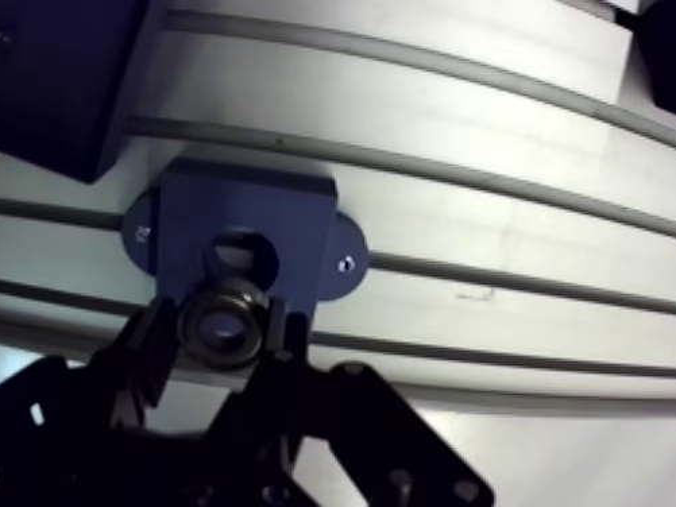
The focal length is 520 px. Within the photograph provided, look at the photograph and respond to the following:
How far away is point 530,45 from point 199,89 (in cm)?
15.2

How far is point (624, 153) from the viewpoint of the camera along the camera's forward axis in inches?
9.34

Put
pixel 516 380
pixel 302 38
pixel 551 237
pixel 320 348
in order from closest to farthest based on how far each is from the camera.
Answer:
1. pixel 302 38
2. pixel 551 237
3. pixel 320 348
4. pixel 516 380

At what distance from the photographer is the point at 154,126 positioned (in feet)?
0.736

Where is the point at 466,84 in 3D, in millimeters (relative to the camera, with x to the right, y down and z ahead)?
(58, -77, 221)

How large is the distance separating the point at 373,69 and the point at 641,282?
0.200 m

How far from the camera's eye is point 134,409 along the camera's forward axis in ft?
0.409

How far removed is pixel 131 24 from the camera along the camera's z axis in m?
0.194

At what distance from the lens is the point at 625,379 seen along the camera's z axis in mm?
305

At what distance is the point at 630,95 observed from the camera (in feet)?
0.739

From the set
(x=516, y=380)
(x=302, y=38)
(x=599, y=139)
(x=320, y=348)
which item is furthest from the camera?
(x=516, y=380)

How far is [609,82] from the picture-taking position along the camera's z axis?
0.726 ft

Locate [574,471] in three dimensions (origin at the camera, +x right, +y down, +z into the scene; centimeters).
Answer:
(17.2, 15.5, 32.1)

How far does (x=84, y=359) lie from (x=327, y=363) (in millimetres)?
136

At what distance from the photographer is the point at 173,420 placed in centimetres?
28.3

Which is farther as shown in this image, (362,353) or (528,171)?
(362,353)

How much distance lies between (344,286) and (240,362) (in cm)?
8.4

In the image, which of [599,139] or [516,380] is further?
[516,380]

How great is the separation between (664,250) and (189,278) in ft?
0.868

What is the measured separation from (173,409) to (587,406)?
0.862 ft

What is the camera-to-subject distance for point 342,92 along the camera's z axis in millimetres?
220

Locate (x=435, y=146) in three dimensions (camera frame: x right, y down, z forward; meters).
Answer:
(0.045, -0.049, 0.232)
